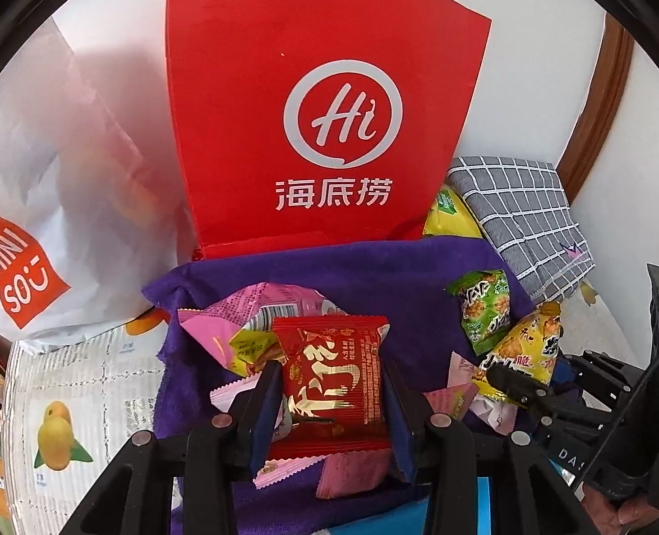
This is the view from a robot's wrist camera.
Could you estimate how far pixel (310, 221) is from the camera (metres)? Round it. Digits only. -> 0.23
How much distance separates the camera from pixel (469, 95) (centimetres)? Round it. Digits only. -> 17
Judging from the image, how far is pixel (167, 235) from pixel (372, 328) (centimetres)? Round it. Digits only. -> 19
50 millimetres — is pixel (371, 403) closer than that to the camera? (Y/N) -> N
